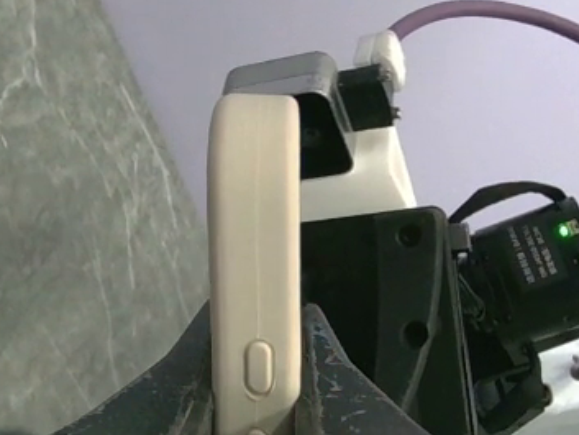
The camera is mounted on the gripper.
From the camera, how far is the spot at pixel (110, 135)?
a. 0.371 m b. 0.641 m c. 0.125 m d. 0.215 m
b
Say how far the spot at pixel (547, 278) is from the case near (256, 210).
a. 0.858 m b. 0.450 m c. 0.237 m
c
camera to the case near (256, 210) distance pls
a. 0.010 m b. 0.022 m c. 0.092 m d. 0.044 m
c
